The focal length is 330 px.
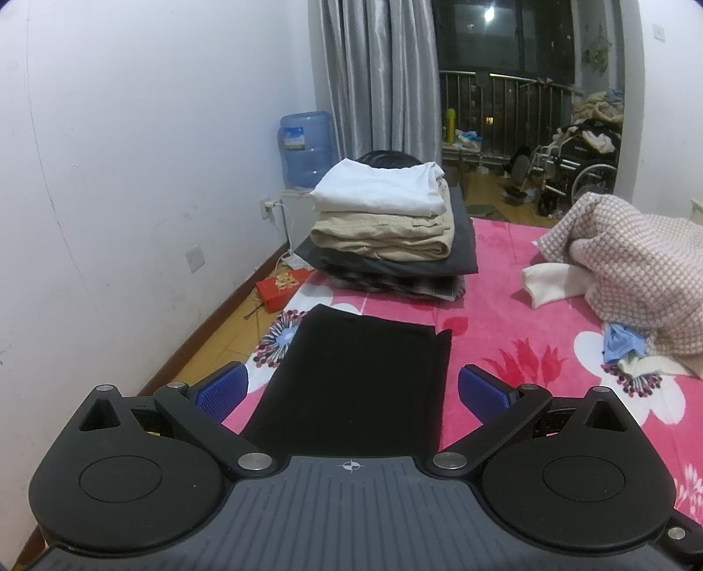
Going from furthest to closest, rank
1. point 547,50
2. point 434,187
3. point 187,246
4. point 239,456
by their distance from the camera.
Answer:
point 547,50 → point 187,246 → point 434,187 → point 239,456

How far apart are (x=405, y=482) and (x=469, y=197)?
2.542m

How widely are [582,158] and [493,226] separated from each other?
5.138 feet

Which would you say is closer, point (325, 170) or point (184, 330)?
point (184, 330)

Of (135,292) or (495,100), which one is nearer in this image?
(135,292)

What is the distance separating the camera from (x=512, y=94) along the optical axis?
241.6 cm

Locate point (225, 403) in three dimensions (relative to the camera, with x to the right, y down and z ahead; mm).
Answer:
(-50, 44, 115)

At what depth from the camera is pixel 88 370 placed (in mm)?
742

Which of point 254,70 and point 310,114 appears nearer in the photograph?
point 254,70

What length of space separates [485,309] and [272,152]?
4.250 ft

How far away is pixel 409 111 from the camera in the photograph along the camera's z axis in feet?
4.532

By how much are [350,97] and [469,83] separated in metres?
1.830

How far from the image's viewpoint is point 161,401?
3.05 inches

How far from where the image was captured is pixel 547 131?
2463mm

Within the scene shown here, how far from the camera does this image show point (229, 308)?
134.7 cm

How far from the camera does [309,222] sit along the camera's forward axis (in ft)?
5.266

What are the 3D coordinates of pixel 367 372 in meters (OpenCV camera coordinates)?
(0.018, 0.105, 0.413)

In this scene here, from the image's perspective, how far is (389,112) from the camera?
1415 mm

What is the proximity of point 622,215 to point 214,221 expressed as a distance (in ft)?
4.227

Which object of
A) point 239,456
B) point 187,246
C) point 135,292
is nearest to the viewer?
point 239,456

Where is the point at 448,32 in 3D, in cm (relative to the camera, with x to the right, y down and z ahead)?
(88.1, -240.2, 227.7)

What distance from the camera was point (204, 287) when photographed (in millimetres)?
1209

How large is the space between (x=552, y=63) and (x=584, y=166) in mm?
1504
